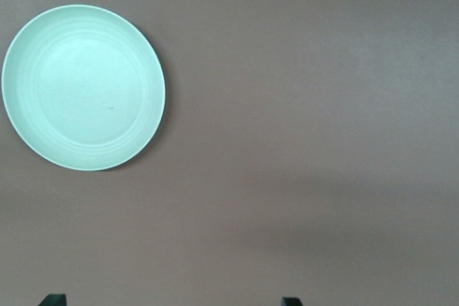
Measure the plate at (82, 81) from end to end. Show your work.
True size: about 22.7 cm
Edge pixels: (83, 5), (83, 169)
Size in pixels = 169 - 5 = 164 px
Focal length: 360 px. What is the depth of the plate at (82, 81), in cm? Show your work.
Distance = focal length * true size / size in pixels = 360 * 22.7 / 164 = 49.8 cm
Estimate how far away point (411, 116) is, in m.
0.54
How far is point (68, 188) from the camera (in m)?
0.56
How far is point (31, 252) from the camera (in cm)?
58.1
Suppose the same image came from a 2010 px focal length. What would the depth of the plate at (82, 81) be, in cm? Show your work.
Distance = focal length * true size / size in pixels = 2010 * 22.7 / 164 = 278.2 cm
